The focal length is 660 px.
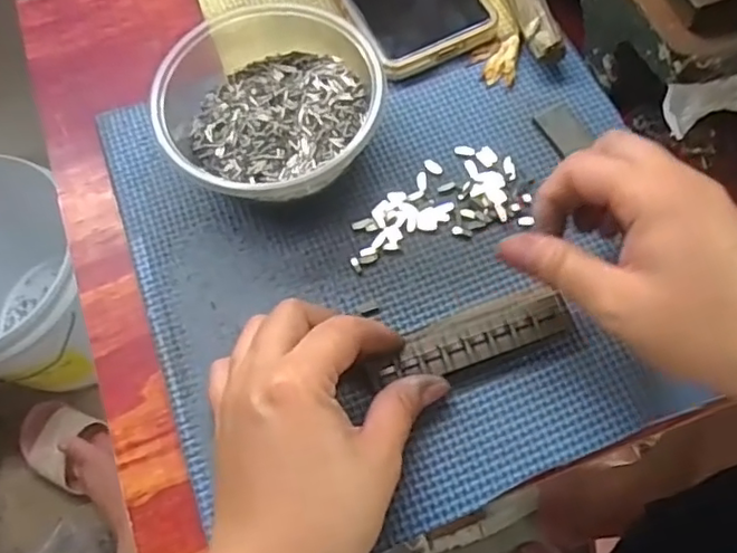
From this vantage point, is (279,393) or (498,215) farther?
(498,215)

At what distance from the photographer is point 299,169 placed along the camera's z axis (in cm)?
34.1

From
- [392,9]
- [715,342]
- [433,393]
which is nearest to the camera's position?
[715,342]

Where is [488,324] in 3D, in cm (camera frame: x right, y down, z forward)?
(5.7, 2.3, 31.0)

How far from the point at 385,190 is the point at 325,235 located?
0.04m

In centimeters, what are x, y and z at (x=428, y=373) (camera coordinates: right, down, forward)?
(2.7, 4.4, 30.1)

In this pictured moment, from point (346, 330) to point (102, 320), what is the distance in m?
0.15

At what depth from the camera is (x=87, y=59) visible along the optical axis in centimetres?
42.3

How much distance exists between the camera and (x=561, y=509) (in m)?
0.81

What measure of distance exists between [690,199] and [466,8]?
0.21 m

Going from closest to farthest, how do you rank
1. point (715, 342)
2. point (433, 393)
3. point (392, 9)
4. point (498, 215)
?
point (715, 342)
point (433, 393)
point (498, 215)
point (392, 9)

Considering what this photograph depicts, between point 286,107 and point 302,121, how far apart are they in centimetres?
1.4

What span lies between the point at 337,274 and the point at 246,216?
6.1cm

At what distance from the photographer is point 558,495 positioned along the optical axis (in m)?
0.81

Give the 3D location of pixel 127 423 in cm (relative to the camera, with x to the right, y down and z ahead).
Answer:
(-11.8, 7.2, 32.6)

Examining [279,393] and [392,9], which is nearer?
[279,393]

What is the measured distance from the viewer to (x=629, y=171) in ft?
0.84

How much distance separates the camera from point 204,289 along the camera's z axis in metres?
0.34

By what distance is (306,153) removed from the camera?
343 millimetres

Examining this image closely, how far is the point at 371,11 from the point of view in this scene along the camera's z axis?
0.40 m

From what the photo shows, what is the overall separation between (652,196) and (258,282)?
0.19 meters

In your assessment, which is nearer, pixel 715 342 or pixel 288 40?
pixel 715 342

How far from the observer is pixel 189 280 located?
1.129 ft
